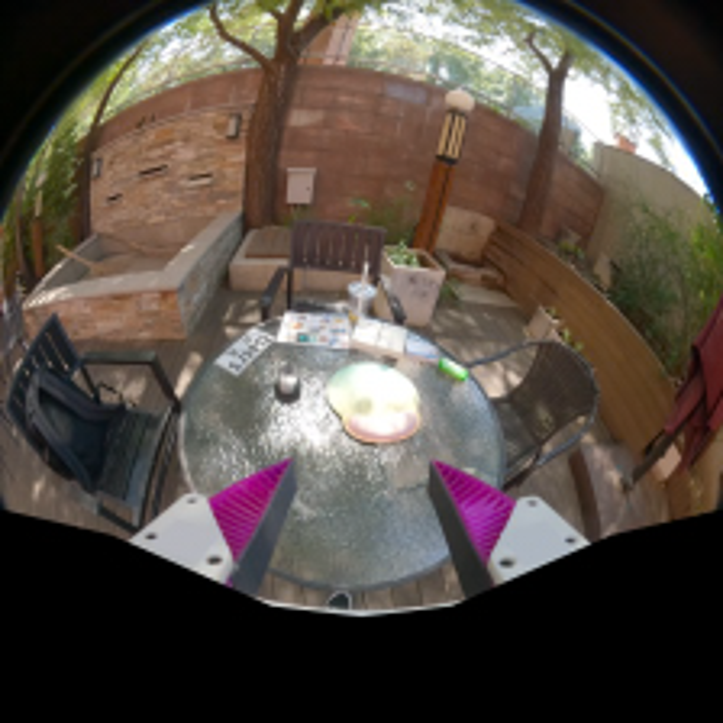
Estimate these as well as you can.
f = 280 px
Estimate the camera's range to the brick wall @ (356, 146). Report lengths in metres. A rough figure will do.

approximately 2.63 metres

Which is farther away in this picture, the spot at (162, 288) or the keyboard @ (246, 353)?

the spot at (162, 288)

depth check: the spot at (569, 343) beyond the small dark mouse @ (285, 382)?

yes

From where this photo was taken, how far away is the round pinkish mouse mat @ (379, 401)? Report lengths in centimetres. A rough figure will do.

approximately 67 centimetres

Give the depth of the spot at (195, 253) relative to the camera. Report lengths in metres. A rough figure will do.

approximately 1.79 metres

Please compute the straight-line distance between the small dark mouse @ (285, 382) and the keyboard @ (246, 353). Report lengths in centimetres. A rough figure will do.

approximately 18 centimetres

